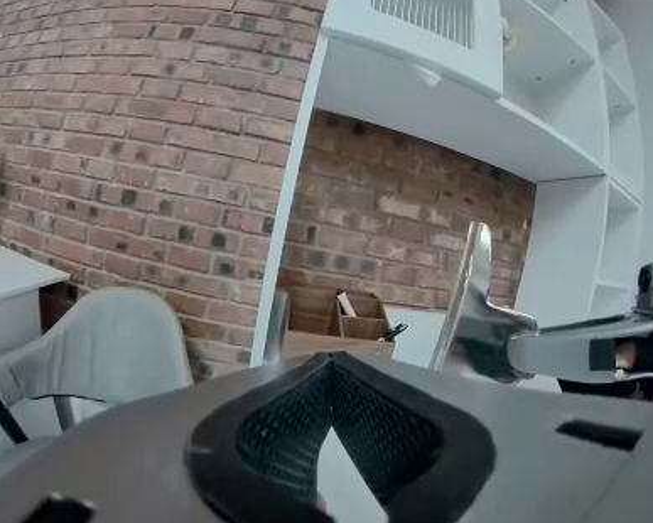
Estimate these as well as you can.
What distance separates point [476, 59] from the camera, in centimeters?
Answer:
29.2 centimeters, roughly.
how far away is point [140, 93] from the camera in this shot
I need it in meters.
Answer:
I'd say 0.496 meters.
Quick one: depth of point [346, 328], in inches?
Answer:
Maybe 18.9 inches.
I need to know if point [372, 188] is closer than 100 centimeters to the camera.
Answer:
yes
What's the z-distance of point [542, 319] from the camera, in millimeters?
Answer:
581 millimeters or so.
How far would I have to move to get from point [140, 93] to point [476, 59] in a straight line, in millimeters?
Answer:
About 774 millimeters, straight-line.
